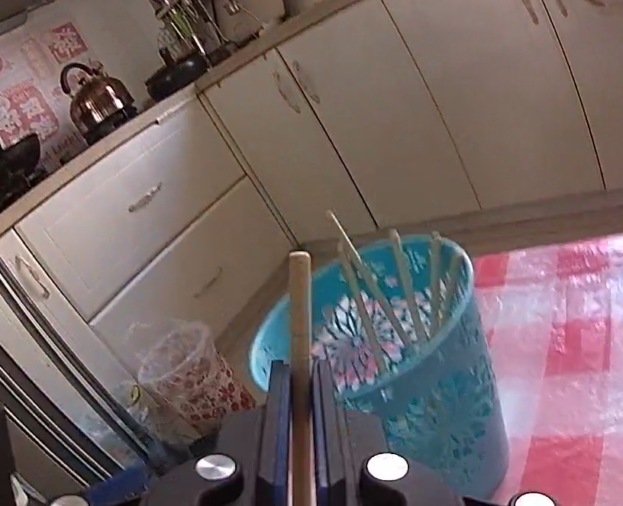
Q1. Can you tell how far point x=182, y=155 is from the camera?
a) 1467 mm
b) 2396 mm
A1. a

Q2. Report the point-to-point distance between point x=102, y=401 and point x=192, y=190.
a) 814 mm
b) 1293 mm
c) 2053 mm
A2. a

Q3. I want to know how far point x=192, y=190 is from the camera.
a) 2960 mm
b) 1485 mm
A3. b

